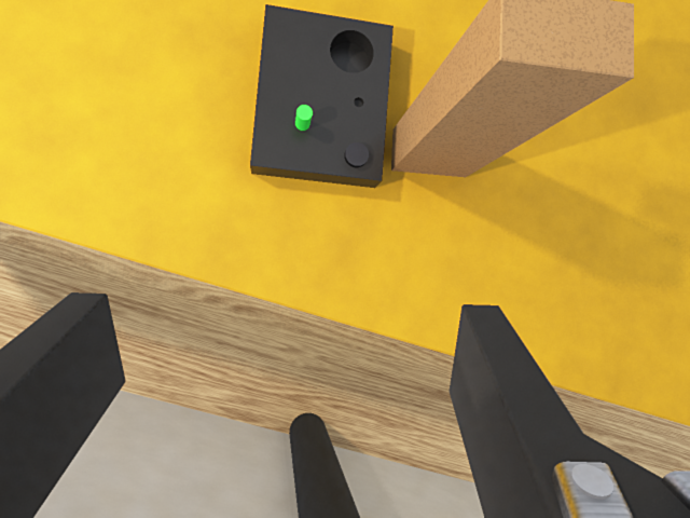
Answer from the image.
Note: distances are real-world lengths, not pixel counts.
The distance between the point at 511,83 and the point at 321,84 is 208 mm.
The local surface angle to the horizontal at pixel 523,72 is 90 degrees.
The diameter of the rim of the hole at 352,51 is 42 mm.
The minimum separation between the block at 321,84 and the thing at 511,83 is 14 mm.
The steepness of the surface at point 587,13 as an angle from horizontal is 0 degrees.
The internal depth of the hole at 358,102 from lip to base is 6 mm.
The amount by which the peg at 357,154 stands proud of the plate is 7 mm.
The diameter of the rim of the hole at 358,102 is 9 mm.
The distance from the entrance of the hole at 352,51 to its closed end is 23 mm.
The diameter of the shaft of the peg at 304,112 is 13 mm.
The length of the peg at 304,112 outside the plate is 27 mm.
